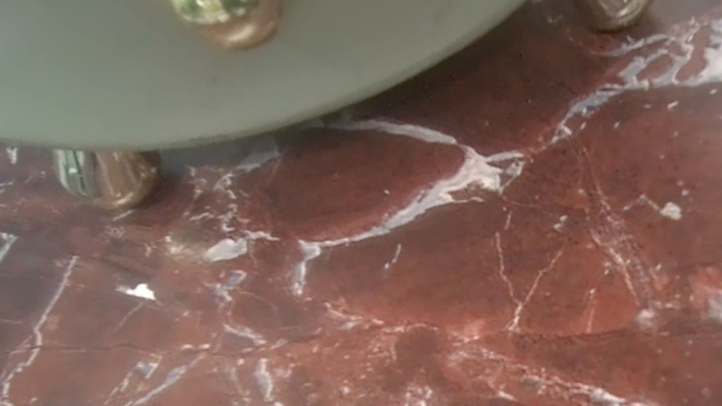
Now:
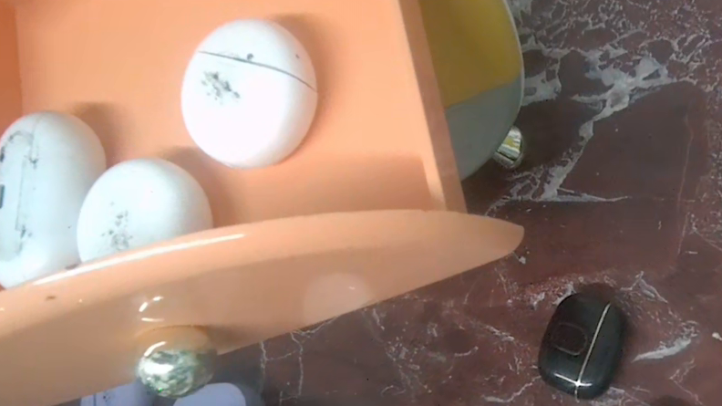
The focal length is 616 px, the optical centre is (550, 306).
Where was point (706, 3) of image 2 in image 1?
out of view
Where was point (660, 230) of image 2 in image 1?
out of view
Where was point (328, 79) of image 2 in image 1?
out of view
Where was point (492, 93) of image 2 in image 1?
out of view
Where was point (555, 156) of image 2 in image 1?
out of view
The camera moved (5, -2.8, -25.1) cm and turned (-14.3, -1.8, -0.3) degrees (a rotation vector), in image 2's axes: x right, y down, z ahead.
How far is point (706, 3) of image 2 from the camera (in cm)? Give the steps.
Match in image 1: out of view, so can't triangulate
Estimated depth ≈ 39.1 cm
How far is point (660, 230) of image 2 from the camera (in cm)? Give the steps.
Match in image 1: out of view, so can't triangulate
Estimated depth ≈ 36.4 cm
